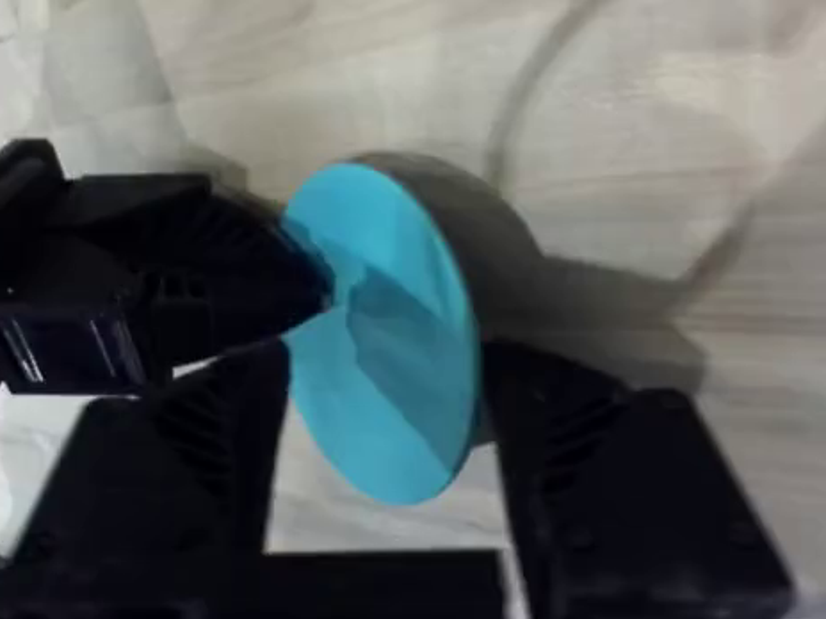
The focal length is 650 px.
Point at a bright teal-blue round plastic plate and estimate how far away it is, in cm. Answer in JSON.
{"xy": [387, 353], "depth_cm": 20.9}
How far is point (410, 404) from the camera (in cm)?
20.2
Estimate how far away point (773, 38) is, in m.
0.15
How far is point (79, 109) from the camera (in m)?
0.30
